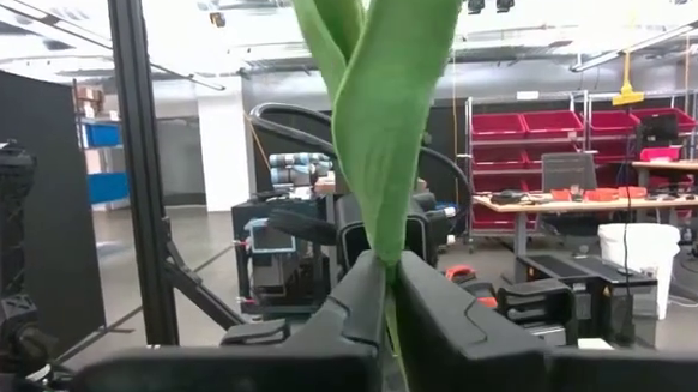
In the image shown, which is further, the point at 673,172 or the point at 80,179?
the point at 673,172

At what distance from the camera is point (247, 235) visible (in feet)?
8.709

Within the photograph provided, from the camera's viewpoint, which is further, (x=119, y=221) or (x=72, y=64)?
(x=119, y=221)

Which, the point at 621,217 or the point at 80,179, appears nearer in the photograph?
the point at 80,179

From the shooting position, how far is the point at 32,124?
2.223m

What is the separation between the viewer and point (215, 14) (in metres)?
4.178

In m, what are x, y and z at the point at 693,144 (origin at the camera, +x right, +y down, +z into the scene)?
(3.074, -0.459, 3.369)

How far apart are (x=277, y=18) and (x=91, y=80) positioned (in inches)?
83.78

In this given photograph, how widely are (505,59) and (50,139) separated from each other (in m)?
4.380

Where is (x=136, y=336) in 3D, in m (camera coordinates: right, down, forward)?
(-1.489, 0.983, 2.706)

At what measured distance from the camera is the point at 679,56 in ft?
13.603

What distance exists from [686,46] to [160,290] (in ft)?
18.159

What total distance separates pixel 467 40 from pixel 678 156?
239.0 centimetres

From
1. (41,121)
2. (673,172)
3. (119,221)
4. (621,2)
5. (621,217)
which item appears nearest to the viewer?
(41,121)

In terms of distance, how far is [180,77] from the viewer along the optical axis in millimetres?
4538

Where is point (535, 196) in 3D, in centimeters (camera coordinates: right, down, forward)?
(145.0, 0.1, 297.5)

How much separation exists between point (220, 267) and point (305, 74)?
2436mm

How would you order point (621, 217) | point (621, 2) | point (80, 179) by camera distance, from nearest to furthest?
point (80, 179) → point (621, 217) → point (621, 2)

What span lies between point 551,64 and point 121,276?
203.12 inches

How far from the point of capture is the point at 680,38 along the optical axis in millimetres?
4121

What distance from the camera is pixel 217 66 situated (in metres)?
4.635

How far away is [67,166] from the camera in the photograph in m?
2.461

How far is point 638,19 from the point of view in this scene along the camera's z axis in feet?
13.069
